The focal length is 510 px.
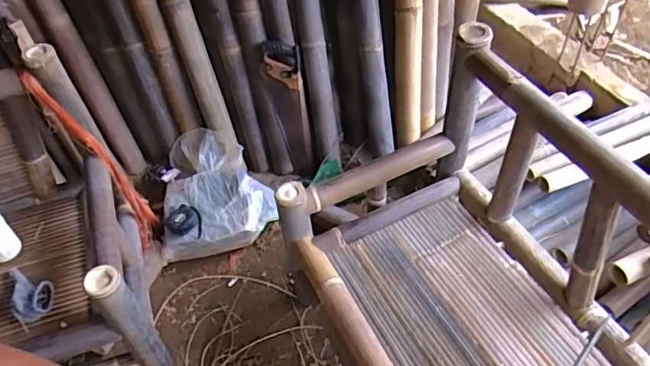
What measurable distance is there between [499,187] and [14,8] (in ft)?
4.441

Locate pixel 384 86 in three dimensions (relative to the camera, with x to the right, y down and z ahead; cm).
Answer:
(18.9, -30.9, 164.3)

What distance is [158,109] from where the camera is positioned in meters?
1.630

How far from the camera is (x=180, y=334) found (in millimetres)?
1426

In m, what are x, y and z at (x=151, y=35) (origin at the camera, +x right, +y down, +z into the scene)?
(-0.487, -0.414, 1.446)

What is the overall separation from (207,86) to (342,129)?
500mm

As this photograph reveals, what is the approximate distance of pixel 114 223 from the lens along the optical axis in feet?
3.767

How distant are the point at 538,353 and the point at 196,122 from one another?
117.7 cm

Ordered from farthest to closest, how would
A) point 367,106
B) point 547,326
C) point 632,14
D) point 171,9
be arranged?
1. point 632,14
2. point 367,106
3. point 171,9
4. point 547,326

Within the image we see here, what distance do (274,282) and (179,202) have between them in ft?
1.239

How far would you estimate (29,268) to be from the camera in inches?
46.80

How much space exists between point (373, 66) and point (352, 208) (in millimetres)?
467

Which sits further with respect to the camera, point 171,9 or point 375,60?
point 375,60

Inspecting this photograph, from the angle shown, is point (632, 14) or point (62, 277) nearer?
point (62, 277)

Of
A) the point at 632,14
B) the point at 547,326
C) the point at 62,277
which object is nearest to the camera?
the point at 547,326

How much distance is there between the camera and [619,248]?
1.470 metres

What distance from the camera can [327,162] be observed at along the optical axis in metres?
1.722

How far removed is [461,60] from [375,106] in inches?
23.37

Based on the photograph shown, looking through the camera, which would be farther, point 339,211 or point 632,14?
point 632,14

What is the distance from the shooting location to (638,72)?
5.850 feet

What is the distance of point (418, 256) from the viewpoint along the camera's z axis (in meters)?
1.188

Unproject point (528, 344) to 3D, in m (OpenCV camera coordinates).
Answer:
(0.407, 0.321, 1.026)

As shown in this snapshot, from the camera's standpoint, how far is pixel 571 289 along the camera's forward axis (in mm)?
1038
